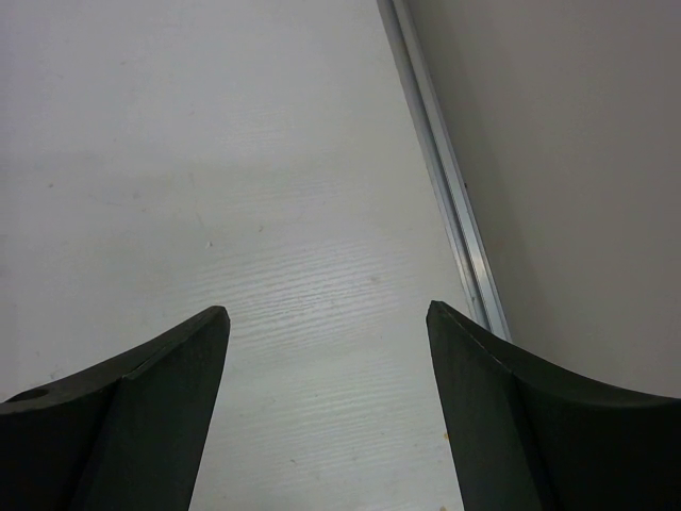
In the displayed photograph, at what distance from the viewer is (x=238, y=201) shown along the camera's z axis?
0.32 m

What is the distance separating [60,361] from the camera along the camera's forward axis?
10.54 inches

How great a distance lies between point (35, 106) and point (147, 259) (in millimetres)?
155

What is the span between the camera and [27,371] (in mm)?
264

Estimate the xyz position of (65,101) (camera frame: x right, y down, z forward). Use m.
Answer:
(-0.216, -0.122, 0.324)

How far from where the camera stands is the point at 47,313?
0.28 m

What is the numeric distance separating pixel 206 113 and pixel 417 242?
0.20 metres

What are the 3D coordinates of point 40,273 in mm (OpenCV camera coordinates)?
(-205, 10, 283)

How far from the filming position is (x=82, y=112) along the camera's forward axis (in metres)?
0.32

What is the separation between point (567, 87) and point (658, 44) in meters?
0.06

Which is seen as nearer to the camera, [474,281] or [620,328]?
[620,328]

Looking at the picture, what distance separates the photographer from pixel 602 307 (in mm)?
273

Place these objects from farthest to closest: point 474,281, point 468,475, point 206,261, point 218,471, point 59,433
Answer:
point 474,281, point 206,261, point 218,471, point 468,475, point 59,433

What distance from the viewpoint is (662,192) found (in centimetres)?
22.3

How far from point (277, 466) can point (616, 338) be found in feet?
0.76

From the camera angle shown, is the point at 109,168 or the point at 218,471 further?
the point at 109,168

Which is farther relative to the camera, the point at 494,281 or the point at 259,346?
the point at 494,281

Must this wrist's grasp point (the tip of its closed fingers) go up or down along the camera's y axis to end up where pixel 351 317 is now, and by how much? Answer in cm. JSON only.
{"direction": "down", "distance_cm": 2.3}

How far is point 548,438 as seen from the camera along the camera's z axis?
63 millimetres

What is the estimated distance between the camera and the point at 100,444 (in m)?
0.07

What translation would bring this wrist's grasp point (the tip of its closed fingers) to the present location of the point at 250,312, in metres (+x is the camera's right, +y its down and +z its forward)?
(-0.058, 0.018, 0.142)

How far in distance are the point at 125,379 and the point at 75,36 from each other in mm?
376

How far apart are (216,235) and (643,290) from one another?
27.6 centimetres

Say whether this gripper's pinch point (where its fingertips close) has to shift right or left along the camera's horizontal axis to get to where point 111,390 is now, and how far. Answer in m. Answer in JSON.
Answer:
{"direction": "left", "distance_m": 0.037}

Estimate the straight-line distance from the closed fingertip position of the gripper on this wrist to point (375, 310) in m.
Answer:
0.16

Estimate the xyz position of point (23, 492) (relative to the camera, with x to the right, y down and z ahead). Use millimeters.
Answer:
(-44, 32, 58)

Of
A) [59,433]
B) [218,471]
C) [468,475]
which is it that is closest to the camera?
[59,433]
